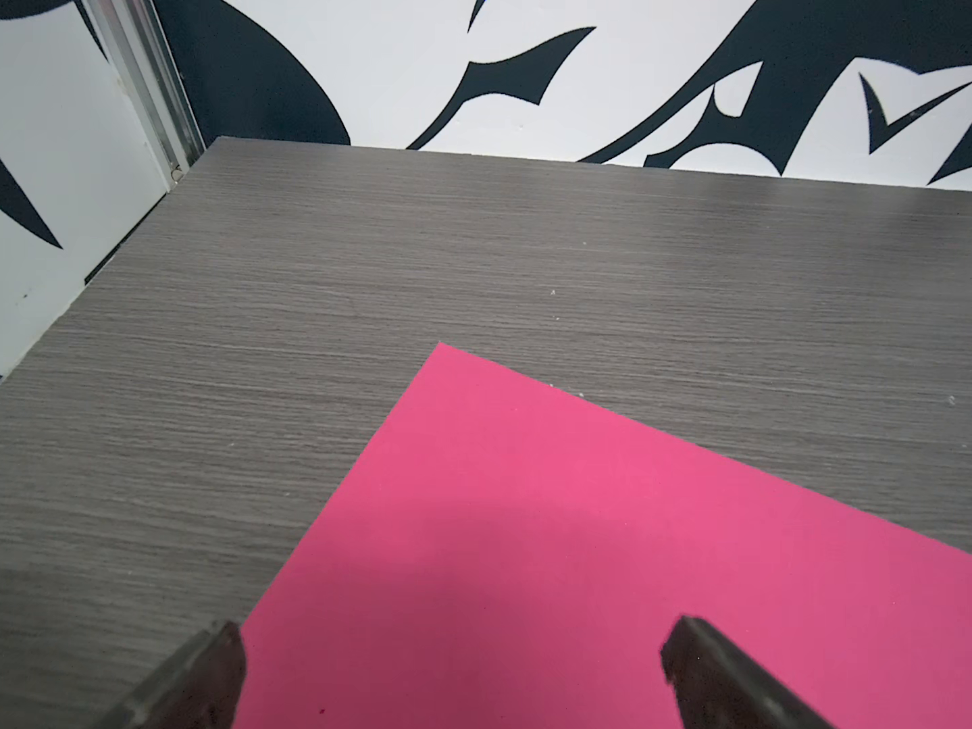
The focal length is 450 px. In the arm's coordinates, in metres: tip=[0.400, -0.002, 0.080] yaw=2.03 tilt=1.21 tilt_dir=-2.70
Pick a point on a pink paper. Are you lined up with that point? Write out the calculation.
Pink paper: at (483, 589)
Going straight down, the gripper lands at: (442, 707)
Gap right in the picture ≈ 0.014 m
Gap up in the picture ≈ 0.033 m
Picture right, in the arm's axes = (cos(yaw), sin(yaw)) = (cos(2.03), sin(2.03)) = (-0.443, 0.896)
Picture up, in the arm's axes = (-sin(yaw), cos(yaw)) = (-0.896, -0.443)
Move = gap right * picture right + gap up * picture up = 0.014 * (-0.443, 0.896) + 0.033 * (-0.896, -0.443) = (-0.036, -0.002) m
New position = tip + move = (0.400, -0.002) + (-0.036, -0.002) = (0.364, -0.004) m
Length of the move = sqrt((-0.036)^2 + (-0.002)^2) = 0.036 m
Lined up (within 0.02 m)? 0.036 >= 0.02, so no
